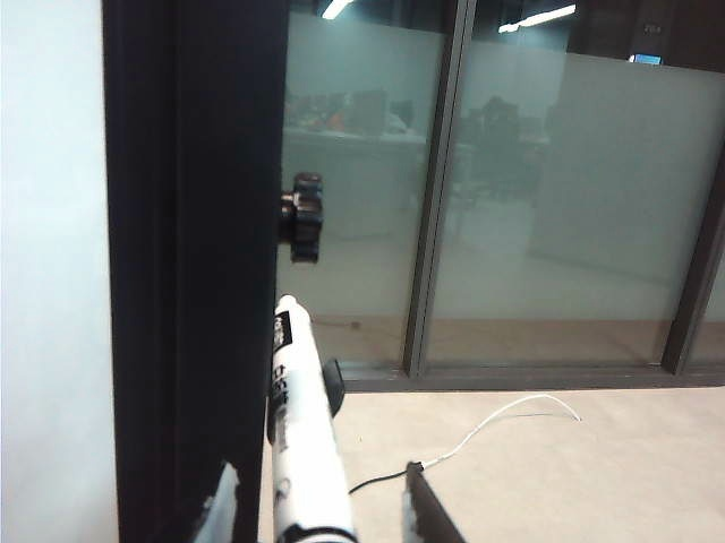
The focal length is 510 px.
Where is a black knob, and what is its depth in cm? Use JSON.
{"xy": [303, 214], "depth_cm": 11.7}
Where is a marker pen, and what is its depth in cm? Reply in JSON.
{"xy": [303, 453], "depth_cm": 10.7}
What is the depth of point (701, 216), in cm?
179.9
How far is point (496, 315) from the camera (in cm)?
178.9
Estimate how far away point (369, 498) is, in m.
1.32
